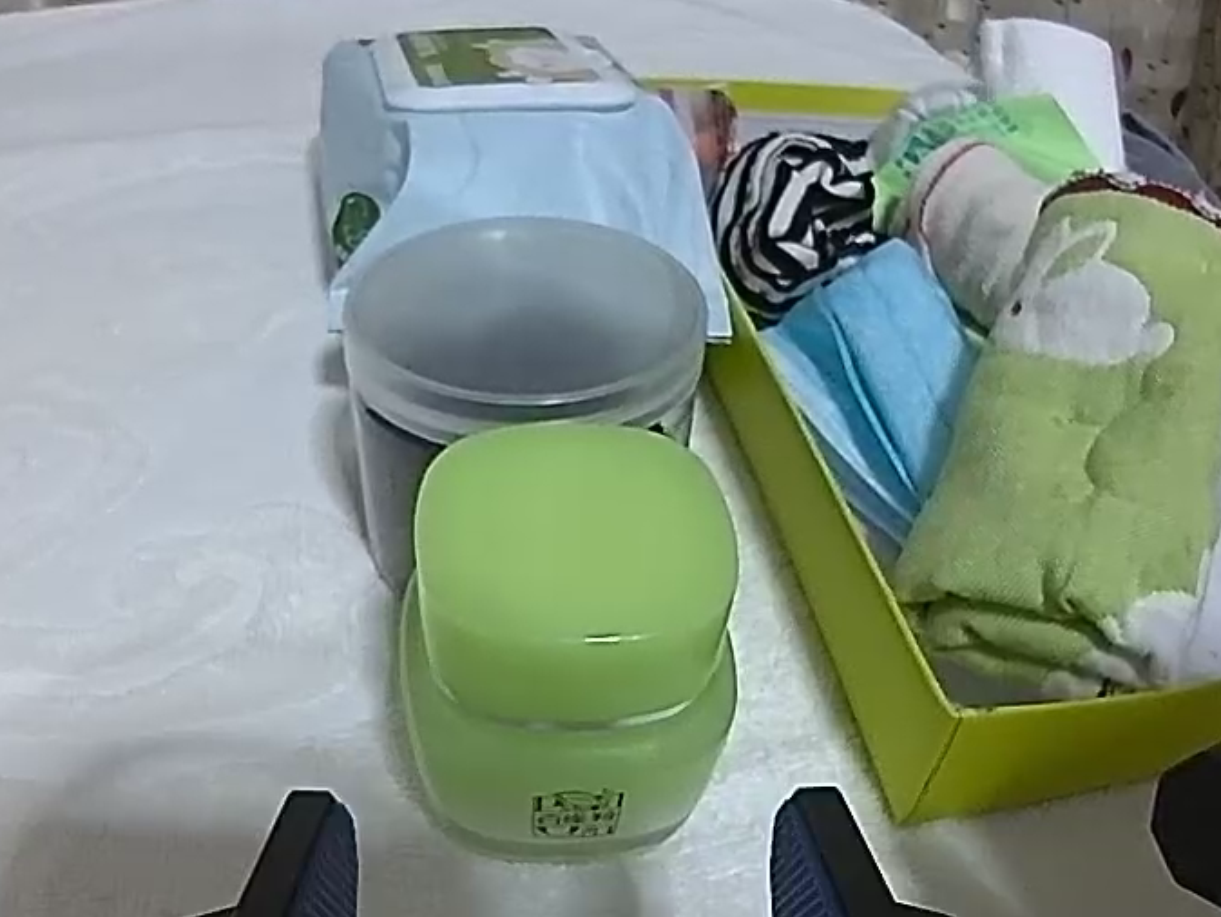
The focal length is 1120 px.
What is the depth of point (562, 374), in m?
0.193
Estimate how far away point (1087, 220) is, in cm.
21.1
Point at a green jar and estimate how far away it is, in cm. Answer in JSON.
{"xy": [564, 617], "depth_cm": 15.1}
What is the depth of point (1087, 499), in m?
0.181
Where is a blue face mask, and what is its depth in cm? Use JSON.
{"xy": [413, 167], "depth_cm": 24.5}
